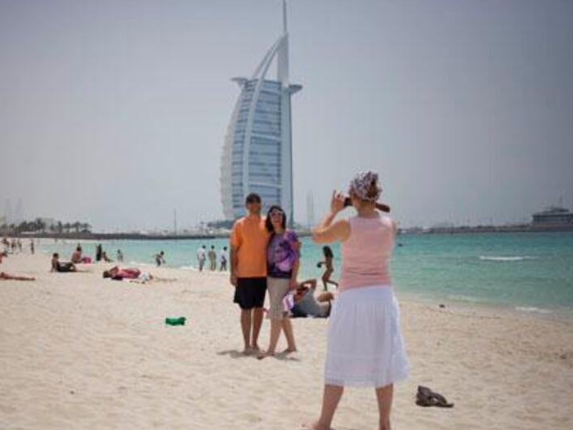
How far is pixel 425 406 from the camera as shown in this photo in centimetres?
422

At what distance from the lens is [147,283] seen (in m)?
16.1

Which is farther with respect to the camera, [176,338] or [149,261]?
[149,261]

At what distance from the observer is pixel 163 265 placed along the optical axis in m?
35.5

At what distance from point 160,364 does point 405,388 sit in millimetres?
2212

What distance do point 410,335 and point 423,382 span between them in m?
3.42

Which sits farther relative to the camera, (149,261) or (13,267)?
(149,261)

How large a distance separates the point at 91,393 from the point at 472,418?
2.73 m

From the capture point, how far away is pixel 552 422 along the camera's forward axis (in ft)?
13.2

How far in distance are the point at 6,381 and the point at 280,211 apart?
281cm

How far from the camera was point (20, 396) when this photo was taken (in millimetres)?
3718

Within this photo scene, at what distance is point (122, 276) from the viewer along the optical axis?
16766mm

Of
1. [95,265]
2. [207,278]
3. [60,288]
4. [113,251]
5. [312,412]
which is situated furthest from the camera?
[113,251]

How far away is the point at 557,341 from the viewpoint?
8906mm

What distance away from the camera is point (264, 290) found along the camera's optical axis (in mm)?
5661

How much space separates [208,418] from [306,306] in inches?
221

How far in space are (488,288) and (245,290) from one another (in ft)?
56.3

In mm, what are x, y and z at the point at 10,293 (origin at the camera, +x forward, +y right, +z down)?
(10321, -5234, 1481)

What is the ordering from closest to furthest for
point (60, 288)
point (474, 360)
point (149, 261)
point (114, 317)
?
point (474, 360) → point (114, 317) → point (60, 288) → point (149, 261)

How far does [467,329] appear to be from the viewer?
31.7 ft

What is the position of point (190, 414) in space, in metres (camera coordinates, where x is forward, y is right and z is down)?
(3.64, -0.64, 1.33)

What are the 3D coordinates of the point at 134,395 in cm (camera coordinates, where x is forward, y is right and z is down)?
(398, -110, 131)

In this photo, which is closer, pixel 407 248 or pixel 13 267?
pixel 13 267
